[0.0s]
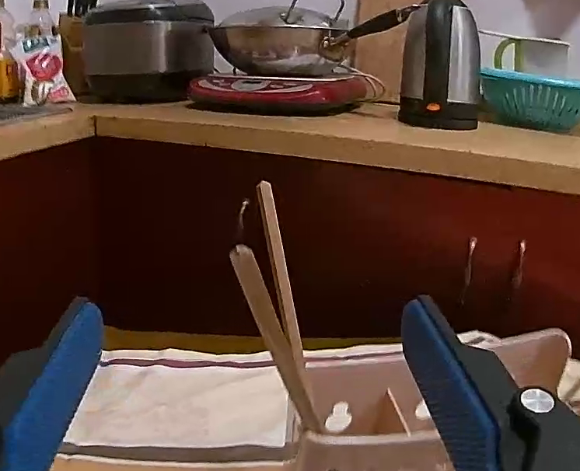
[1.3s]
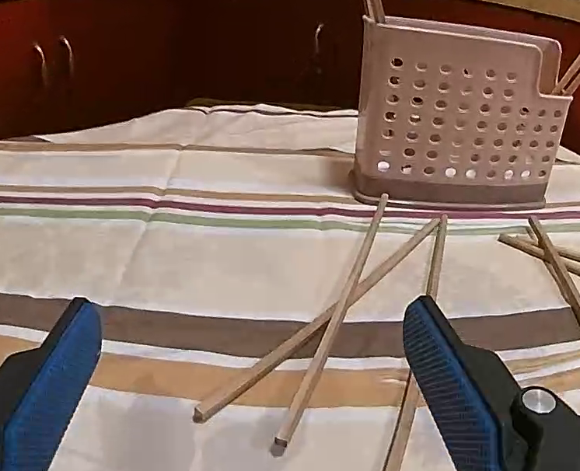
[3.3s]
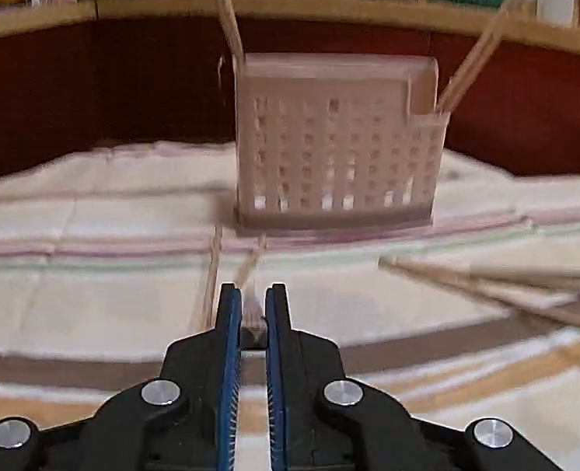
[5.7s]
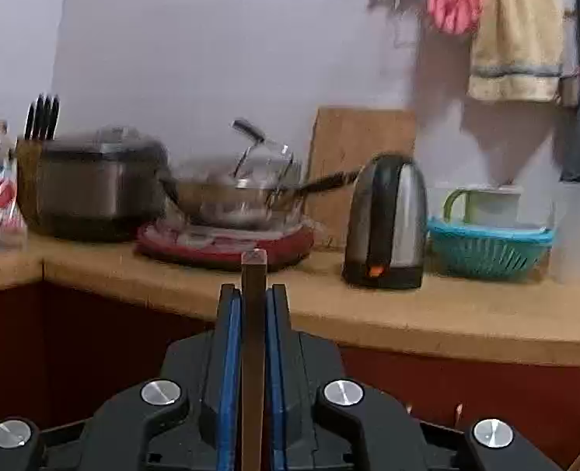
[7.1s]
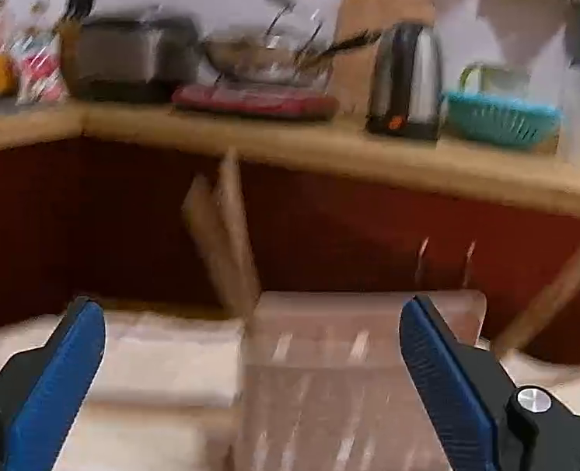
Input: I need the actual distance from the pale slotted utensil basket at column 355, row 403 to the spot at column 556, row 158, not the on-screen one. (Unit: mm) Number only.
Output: 895
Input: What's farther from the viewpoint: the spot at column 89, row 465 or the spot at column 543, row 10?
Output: spot at column 543, row 10
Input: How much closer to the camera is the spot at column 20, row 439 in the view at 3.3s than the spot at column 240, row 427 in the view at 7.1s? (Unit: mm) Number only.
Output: 243
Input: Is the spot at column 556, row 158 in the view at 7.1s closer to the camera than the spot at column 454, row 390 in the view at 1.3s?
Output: no
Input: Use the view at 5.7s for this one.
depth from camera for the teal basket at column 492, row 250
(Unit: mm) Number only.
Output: 869
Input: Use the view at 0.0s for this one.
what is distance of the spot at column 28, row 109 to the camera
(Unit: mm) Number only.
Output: 853
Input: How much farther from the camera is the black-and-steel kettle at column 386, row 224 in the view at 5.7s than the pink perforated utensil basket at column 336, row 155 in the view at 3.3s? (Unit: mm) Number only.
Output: 400
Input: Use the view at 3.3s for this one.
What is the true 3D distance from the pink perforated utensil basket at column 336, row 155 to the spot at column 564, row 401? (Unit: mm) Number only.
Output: 255
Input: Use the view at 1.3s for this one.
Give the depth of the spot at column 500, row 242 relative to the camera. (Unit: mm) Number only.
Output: 351
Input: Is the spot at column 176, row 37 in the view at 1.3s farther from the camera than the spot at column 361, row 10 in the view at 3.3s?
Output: yes
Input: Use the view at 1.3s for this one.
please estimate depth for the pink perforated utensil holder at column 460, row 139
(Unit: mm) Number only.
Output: 362
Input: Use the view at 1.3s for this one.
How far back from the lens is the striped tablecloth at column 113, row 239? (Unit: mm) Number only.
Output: 326
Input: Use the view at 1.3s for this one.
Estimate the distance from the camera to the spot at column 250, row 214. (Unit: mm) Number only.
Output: 367
